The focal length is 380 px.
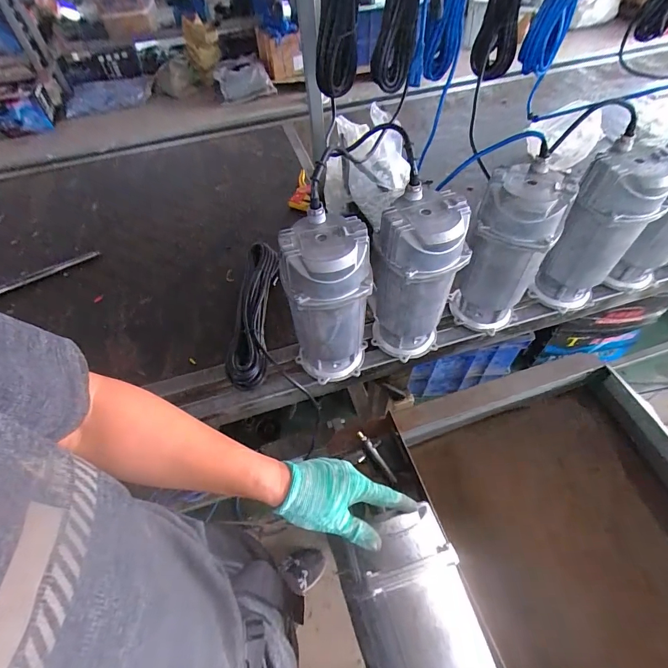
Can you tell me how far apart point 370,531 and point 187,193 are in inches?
38.96

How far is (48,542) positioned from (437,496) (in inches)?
26.73

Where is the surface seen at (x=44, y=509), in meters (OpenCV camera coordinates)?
(-0.152, 0.092, 0.198)

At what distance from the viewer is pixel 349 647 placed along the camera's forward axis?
1119 mm

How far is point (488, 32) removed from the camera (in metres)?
0.701

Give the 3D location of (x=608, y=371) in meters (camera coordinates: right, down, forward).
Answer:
(0.516, 0.070, 0.708)

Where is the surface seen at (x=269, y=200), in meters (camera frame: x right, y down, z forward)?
(-0.182, -0.377, 1.065)

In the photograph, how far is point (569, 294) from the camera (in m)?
0.766

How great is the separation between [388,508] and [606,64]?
182.2cm

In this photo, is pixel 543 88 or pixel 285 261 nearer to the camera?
pixel 285 261

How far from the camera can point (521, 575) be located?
67.1cm

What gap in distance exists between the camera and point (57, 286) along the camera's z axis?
0.915 m

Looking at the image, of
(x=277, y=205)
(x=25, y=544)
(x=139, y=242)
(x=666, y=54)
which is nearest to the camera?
(x=25, y=544)

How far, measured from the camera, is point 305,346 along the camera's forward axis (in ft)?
2.181

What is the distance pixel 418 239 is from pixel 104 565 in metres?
0.465

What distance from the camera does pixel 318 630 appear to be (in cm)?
115.3

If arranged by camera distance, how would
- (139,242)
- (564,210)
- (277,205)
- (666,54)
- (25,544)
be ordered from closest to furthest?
(25,544) < (564,210) < (139,242) < (277,205) < (666,54)

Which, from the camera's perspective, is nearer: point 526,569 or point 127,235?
point 526,569

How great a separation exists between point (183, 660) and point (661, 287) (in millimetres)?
1072

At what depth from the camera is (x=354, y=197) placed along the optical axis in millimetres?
940

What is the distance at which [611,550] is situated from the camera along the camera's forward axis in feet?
2.126

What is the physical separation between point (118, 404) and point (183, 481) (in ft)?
0.358
